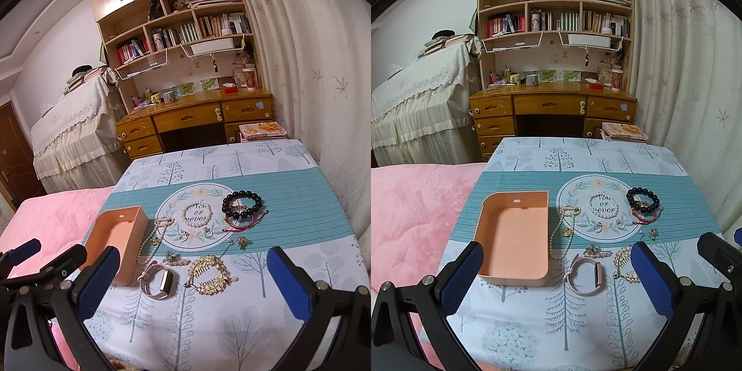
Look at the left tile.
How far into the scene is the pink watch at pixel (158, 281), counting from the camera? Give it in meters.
Around 0.274 m.
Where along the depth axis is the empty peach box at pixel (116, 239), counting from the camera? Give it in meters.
0.379 m, roughly.
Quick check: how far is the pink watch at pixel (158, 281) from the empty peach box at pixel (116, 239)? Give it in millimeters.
They're about 163 mm apart.
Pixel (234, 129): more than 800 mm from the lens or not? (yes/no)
yes
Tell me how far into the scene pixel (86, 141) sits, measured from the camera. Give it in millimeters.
1317 mm, roughly.
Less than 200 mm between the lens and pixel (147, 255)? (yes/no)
no
